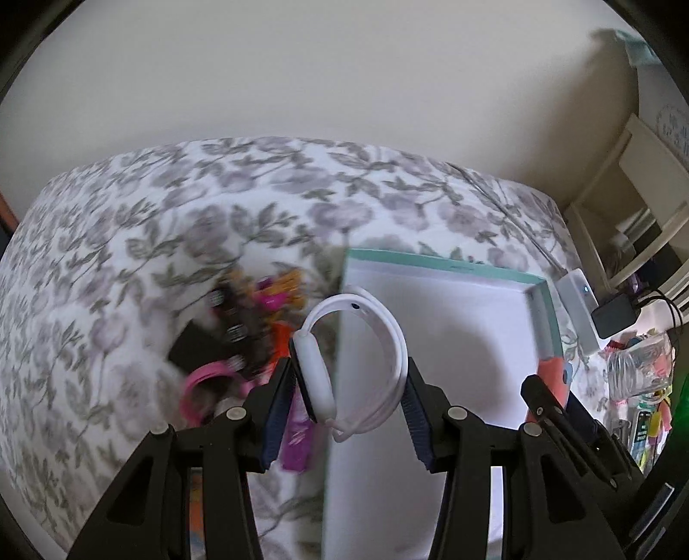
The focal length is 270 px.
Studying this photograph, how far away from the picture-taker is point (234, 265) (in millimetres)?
247

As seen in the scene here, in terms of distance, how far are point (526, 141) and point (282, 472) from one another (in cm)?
56.9

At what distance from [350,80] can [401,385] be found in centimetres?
39.7

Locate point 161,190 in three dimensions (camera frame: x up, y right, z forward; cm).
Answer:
(15.1, -26.2, 29.2)

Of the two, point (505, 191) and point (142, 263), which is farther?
point (505, 191)

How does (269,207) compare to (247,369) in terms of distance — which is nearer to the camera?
(247,369)

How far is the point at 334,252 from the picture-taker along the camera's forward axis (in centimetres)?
26.3

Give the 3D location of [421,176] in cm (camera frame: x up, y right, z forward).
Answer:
(16.9, 11.0, 33.6)

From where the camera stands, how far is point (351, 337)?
0.730 feet

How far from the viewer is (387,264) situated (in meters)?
0.24

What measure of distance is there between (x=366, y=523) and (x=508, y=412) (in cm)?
16.3

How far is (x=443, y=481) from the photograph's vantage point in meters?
0.17

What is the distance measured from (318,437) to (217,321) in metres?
0.13

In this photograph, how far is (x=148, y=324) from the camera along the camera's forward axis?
21.0cm

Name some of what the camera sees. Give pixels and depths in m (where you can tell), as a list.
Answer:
- pink ring-shaped band [211,379]
- grey flower-pattern cover [129,241]: 0.250 m

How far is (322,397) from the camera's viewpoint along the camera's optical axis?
0.10m

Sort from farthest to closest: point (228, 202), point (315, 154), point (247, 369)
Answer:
point (315, 154)
point (228, 202)
point (247, 369)

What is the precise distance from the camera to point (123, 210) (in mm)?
273
